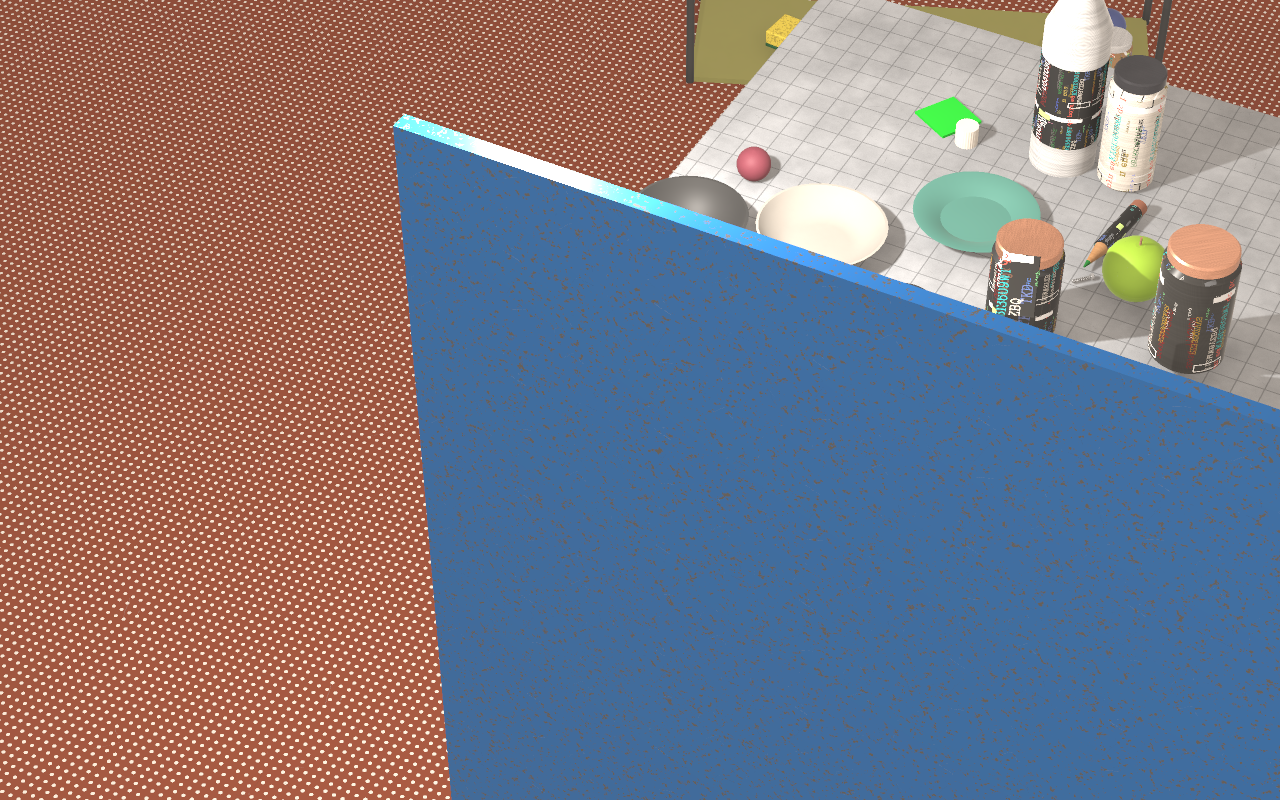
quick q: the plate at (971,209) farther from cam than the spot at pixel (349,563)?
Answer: nope
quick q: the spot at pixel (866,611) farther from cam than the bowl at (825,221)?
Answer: nope
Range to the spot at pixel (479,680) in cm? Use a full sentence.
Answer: The camera sees the spot at pixel (479,680) at a depth of 292 cm.
